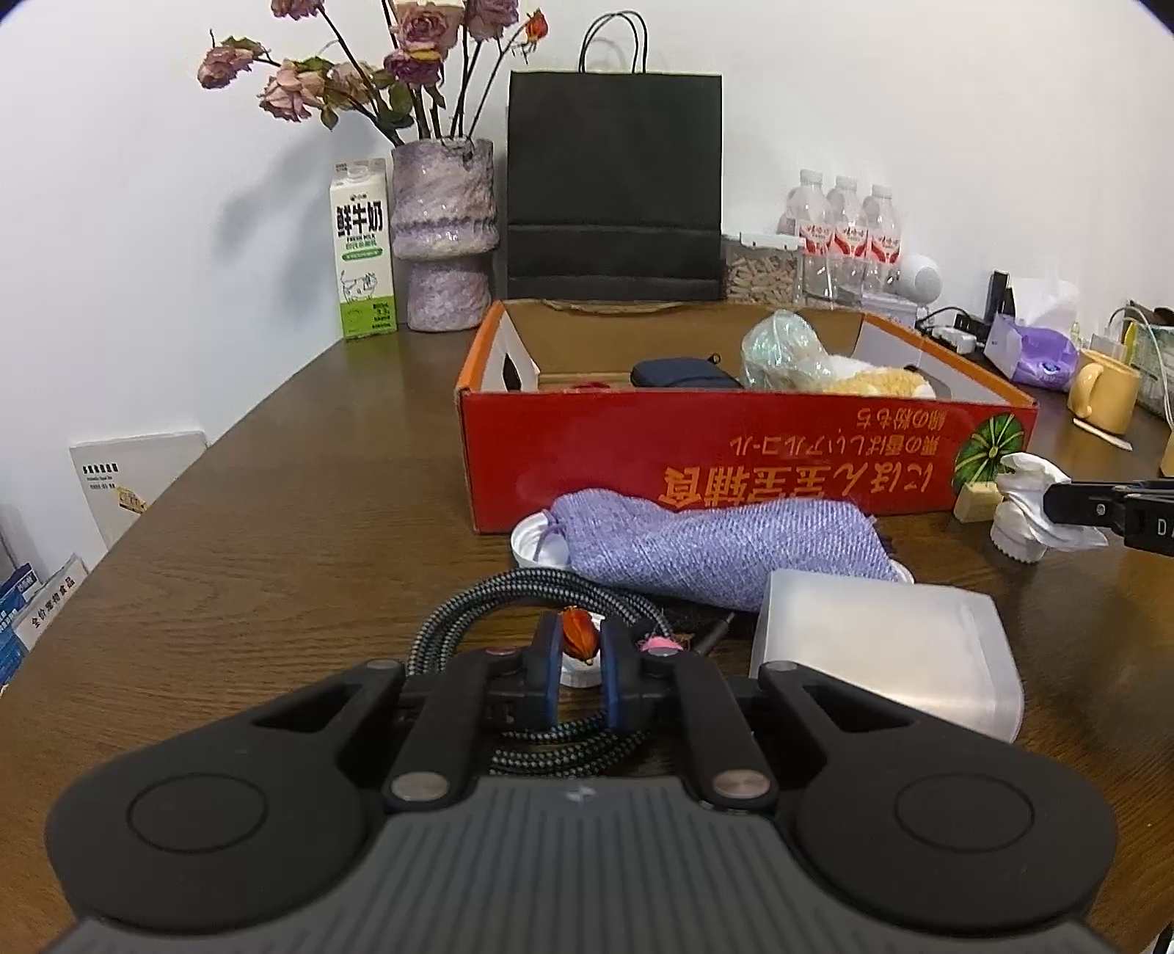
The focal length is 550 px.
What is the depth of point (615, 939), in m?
0.036
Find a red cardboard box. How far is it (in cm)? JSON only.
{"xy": [569, 425], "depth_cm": 23.0}
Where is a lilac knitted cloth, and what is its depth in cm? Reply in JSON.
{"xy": [715, 558], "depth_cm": 18.4}
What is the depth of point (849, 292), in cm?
63.0
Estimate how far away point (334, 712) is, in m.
0.080
